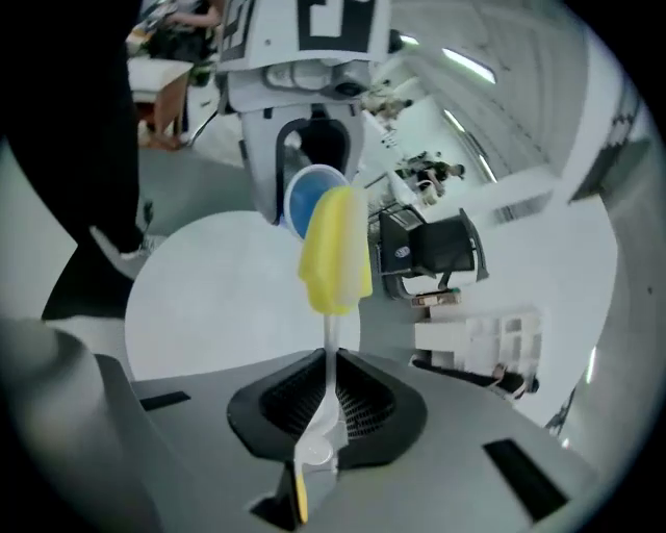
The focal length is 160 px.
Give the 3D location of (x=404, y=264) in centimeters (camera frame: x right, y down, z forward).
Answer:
(58.8, -4.8, 124.1)

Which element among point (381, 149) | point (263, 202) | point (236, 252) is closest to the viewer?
point (263, 202)

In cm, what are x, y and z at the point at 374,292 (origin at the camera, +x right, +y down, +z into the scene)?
(43.8, 23.0, 165.8)

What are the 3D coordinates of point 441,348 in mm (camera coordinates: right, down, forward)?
(1514, 1085, 1814)

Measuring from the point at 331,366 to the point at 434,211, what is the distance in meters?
2.178

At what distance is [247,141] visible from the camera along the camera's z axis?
0.078 metres

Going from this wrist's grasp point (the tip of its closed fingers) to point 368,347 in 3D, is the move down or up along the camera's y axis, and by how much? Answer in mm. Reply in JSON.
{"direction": "down", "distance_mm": 719}

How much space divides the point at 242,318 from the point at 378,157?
13.615 ft

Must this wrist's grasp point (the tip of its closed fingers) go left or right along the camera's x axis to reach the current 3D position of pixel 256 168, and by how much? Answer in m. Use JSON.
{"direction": "left", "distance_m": 0.048}

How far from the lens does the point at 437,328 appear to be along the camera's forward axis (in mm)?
1914

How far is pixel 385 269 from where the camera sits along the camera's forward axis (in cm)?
110.9

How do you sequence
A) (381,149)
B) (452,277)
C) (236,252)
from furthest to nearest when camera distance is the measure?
(381,149) → (452,277) → (236,252)

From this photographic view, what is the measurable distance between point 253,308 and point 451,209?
215.9 centimetres

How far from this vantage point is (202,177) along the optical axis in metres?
0.797

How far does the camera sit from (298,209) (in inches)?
4.97

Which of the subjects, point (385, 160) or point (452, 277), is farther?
point (385, 160)

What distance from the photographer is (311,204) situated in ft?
0.426

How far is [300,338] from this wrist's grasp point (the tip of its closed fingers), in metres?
0.231

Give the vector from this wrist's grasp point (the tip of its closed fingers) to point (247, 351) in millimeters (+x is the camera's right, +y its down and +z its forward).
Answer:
(-147, 91, 135)

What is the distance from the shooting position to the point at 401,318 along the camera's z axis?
1957 mm

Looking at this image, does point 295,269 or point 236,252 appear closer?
point 236,252

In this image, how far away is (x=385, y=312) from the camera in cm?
174.5

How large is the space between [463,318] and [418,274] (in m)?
1.614

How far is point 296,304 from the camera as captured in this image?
0.321 metres

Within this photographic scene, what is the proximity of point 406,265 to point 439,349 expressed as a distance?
5.121 feet

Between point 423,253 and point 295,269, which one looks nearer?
point 295,269

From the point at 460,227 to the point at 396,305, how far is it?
1.182 metres
